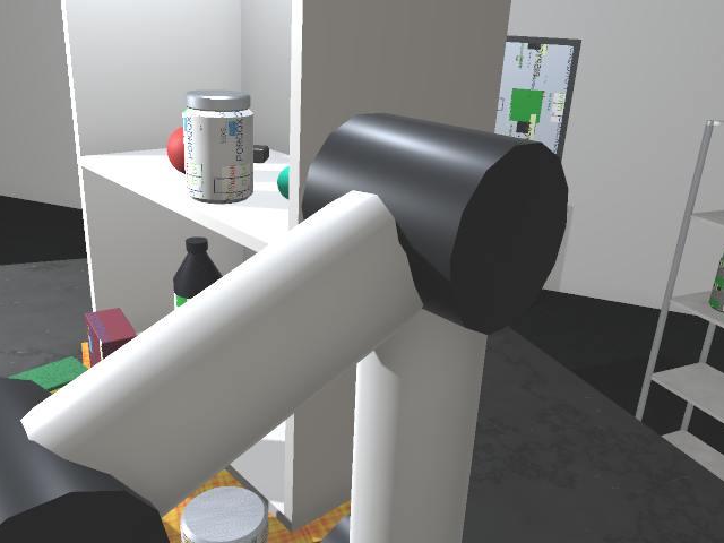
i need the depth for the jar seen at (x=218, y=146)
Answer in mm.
673
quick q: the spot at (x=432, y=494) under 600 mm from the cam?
yes
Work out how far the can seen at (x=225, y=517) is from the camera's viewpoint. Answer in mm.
632
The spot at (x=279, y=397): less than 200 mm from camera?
no
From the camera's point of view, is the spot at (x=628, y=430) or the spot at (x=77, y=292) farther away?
spot at (x=77, y=292)
